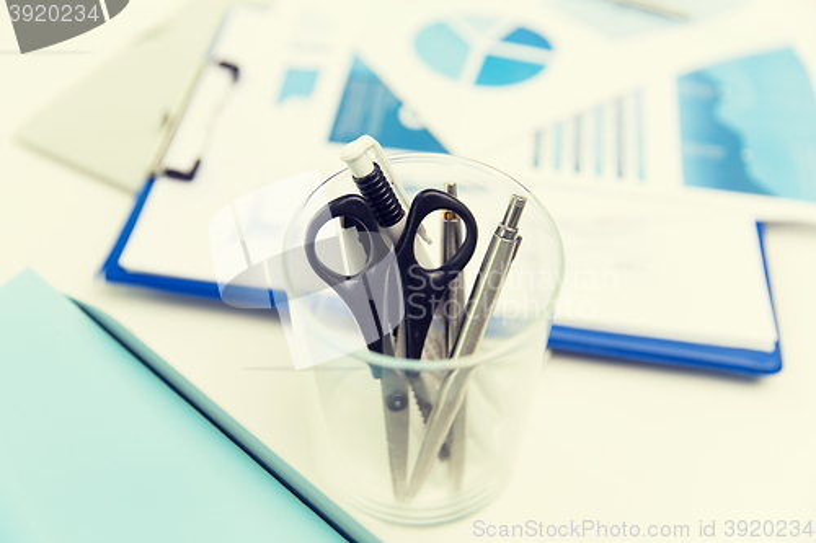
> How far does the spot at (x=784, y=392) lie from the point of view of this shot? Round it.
~14 in
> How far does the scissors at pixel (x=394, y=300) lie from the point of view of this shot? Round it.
~11 in
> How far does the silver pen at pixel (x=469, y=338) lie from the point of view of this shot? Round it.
~11 in
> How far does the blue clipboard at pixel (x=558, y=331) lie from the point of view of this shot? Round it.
~15 in
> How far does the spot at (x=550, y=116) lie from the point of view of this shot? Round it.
~19 in
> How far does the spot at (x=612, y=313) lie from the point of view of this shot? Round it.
~15 in
